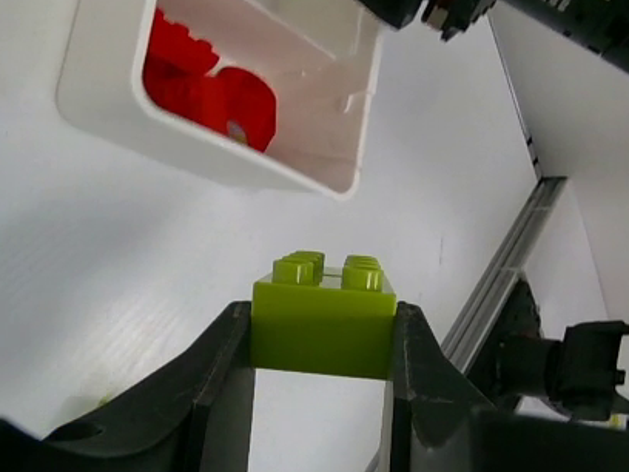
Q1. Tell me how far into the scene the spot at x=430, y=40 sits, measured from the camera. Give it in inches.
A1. 22.2 inches

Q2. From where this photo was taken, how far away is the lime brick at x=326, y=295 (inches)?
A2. 5.2 inches

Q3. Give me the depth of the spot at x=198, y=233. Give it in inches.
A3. 14.5 inches

